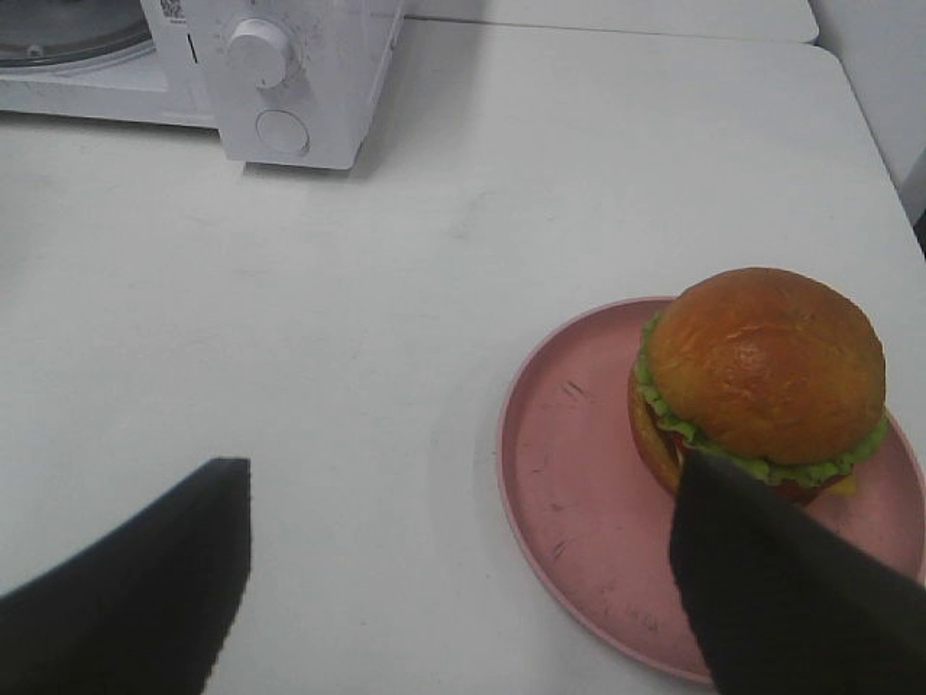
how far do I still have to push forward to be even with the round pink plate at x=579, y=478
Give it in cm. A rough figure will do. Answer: 22 cm
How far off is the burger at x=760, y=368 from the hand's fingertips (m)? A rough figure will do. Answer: 0.22 m
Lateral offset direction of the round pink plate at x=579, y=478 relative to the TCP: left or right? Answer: right
